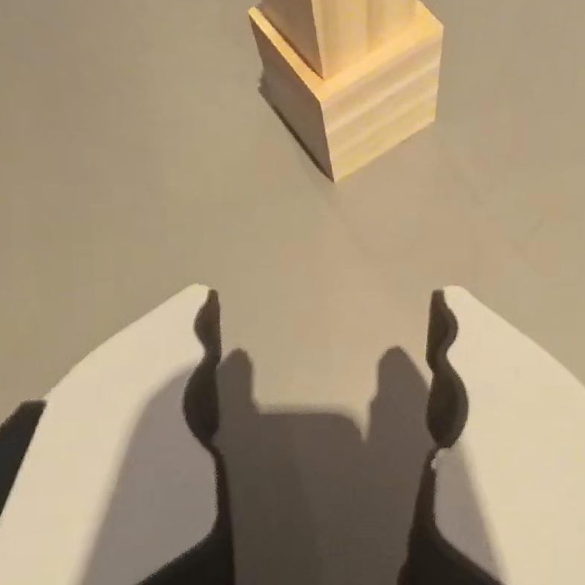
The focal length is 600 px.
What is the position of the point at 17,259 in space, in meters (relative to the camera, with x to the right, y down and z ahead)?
(-0.116, -0.013, 0.264)

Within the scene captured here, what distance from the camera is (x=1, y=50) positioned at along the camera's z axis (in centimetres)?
31.1

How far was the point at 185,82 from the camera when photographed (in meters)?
0.285

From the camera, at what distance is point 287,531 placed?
20.3 centimetres

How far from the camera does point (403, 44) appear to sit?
20.9cm

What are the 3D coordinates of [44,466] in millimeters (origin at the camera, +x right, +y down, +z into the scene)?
(-33, 24, 80)

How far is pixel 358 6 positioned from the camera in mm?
189

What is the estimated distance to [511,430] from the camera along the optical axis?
8.5 centimetres

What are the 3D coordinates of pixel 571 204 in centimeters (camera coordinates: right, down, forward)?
(11.0, -3.4, 23.2)

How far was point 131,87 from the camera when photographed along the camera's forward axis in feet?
0.949

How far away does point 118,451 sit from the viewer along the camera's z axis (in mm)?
83

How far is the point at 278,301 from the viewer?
0.776ft
